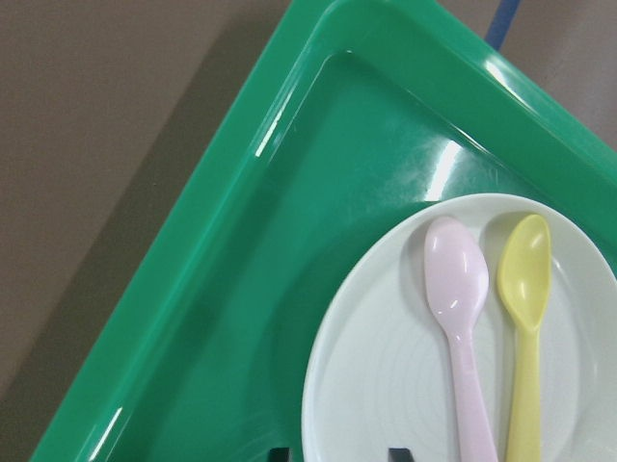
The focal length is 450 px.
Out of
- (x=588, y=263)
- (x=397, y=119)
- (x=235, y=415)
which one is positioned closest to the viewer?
(x=235, y=415)

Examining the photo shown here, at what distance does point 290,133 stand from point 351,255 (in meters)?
0.060

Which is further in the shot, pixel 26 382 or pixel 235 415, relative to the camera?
pixel 235 415

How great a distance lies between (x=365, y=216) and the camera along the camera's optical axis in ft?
0.673

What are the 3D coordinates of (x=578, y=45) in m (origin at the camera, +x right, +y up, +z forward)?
(0.152, 0.106, 0.252)

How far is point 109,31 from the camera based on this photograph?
171 millimetres

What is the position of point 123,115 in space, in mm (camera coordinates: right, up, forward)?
(-71, 46, 172)

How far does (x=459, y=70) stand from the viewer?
0.625ft

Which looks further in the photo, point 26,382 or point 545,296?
point 545,296

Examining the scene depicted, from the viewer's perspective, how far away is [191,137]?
180 mm

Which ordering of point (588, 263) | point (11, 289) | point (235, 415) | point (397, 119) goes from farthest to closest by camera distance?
point (588, 263) > point (397, 119) > point (235, 415) > point (11, 289)

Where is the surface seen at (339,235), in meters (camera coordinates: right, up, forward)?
(0.014, -0.001, 0.201)

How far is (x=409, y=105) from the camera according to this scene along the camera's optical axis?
211 mm

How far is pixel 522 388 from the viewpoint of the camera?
222mm

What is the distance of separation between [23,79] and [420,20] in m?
0.151

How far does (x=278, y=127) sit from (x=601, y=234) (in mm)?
192

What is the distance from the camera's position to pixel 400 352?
0.207 metres

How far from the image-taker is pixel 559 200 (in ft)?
0.788

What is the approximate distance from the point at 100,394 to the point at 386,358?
12.0cm

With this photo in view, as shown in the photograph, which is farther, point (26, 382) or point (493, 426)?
point (493, 426)

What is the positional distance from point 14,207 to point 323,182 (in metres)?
0.119

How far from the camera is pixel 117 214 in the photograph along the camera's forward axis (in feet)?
0.560
